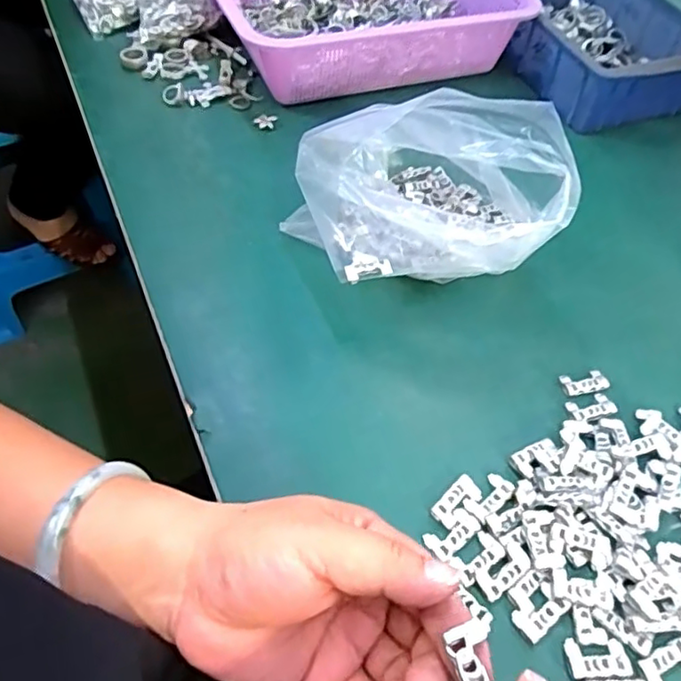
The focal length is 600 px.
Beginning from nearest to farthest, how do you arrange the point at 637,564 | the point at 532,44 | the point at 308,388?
the point at 637,564 → the point at 308,388 → the point at 532,44

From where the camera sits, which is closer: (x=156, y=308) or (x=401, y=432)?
(x=401, y=432)

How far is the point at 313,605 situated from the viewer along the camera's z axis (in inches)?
9.10

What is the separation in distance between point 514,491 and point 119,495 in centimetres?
21.0

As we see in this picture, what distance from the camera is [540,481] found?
0.35 metres

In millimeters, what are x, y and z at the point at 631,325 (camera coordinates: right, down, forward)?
(213, -11, 431)

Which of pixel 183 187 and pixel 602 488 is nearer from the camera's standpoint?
pixel 602 488

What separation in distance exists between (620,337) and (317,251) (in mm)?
231

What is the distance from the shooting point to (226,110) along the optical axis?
55.2cm

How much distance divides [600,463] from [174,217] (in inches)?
14.01

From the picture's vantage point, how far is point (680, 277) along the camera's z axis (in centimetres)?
45.8

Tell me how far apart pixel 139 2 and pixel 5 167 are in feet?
3.21

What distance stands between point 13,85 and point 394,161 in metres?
0.62

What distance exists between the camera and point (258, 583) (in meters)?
0.23

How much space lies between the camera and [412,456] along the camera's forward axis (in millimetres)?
363

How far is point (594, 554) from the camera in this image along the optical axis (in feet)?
1.07

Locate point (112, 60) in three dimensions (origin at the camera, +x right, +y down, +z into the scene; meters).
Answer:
(-0.220, -0.271, 0.578)

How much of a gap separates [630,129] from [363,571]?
53.8 centimetres

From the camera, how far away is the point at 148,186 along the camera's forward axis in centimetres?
49.8

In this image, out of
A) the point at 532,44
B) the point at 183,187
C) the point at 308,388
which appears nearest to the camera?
the point at 308,388

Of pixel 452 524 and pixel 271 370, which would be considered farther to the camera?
pixel 271 370

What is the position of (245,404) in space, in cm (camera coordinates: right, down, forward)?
(-5.7, 3.8, 38.0)

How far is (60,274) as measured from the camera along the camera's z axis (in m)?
1.18
